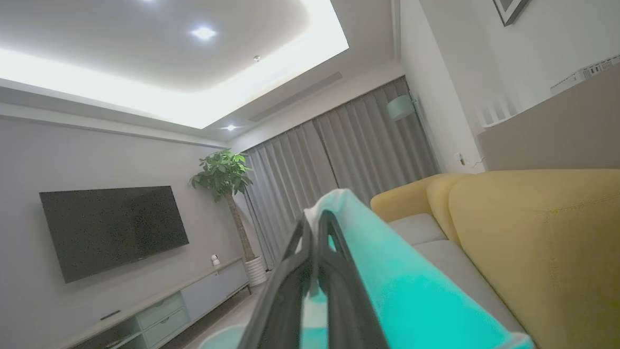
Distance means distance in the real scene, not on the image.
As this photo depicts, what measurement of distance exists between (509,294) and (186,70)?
3285 mm

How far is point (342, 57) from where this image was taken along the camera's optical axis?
3.45 meters

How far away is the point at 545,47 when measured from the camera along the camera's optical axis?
3.769 feet

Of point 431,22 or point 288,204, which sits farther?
point 288,204

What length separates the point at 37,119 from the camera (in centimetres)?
220.4

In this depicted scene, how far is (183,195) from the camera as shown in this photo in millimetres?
3389

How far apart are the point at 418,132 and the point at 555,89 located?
9.596 ft

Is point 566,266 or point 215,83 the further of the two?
point 215,83

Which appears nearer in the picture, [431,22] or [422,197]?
[431,22]

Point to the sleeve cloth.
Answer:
[397, 299]

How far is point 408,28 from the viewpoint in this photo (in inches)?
100.03

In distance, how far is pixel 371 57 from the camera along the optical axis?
12.076ft

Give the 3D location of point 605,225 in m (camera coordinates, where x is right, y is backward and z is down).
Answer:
(0.545, -0.441, 0.092)

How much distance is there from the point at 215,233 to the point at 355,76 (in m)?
3.06

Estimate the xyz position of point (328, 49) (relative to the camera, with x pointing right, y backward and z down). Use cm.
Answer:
(21.8, -317.7, -145.4)

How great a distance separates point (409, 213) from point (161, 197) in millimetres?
2797

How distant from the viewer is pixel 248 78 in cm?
344.5

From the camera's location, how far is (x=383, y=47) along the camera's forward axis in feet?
11.60
